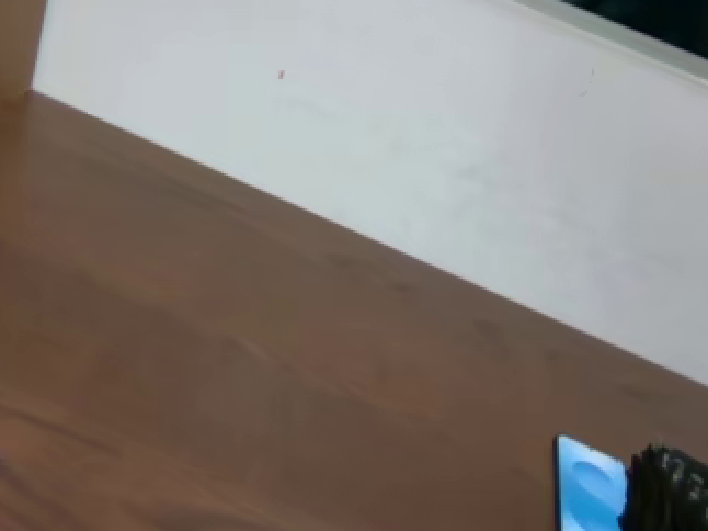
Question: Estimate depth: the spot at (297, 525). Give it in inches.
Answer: 21.4

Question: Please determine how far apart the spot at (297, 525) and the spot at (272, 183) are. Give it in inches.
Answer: 21.6

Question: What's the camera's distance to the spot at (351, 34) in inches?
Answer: 34.9

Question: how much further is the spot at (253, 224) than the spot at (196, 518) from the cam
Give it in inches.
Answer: 15.5

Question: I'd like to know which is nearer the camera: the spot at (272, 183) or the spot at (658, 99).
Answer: spot at (658, 99)

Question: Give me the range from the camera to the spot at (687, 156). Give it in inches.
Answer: 34.7

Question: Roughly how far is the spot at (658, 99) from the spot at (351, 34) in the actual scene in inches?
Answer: 14.8

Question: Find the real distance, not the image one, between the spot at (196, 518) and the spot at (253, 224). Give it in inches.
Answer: 18.1

